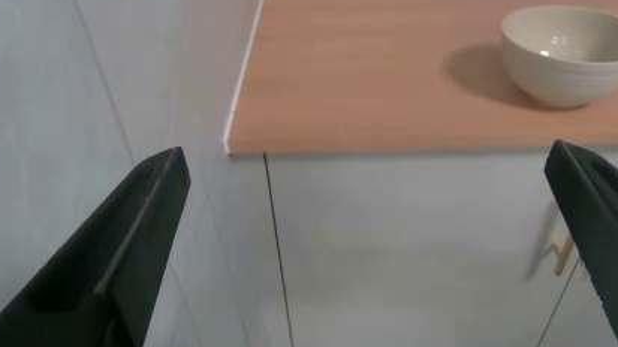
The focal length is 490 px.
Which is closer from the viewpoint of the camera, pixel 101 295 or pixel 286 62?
pixel 101 295

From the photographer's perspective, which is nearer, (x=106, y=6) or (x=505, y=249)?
(x=106, y=6)

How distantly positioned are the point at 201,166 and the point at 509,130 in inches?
11.63

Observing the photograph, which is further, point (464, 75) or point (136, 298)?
point (464, 75)

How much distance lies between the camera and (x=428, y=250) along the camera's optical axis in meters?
0.612

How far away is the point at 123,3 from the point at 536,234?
52.3 centimetres

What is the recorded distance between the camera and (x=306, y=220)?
0.568 metres

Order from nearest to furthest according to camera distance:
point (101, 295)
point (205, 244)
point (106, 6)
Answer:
point (101, 295)
point (106, 6)
point (205, 244)

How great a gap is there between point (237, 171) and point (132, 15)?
24.3cm

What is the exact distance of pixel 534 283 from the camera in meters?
0.661

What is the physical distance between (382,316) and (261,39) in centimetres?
43.4

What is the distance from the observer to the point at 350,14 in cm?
72.5

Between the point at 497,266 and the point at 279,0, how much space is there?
0.515 metres

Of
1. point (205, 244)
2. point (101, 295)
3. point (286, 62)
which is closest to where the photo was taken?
point (101, 295)

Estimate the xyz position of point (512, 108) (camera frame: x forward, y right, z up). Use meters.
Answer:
(0.503, 0.215, 0.069)

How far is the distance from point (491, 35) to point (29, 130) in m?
0.599

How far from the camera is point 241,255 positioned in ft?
1.832

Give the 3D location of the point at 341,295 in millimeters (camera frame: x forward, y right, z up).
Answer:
(681, 47, -172)

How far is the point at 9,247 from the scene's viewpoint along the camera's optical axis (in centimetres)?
19.5

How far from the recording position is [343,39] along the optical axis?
25.67 inches

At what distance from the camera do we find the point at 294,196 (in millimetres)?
540

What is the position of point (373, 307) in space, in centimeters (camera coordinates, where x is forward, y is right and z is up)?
(70.5, 9.5, -19.6)

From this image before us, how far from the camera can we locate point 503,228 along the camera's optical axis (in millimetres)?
582
